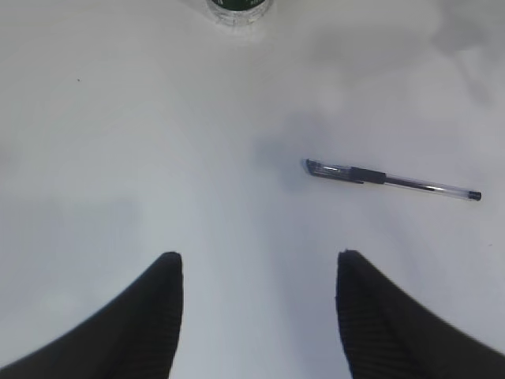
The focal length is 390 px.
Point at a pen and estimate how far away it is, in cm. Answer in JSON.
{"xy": [330, 171], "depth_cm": 33.0}
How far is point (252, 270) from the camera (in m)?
0.314
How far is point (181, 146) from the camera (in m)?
0.336
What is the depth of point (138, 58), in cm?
35.4
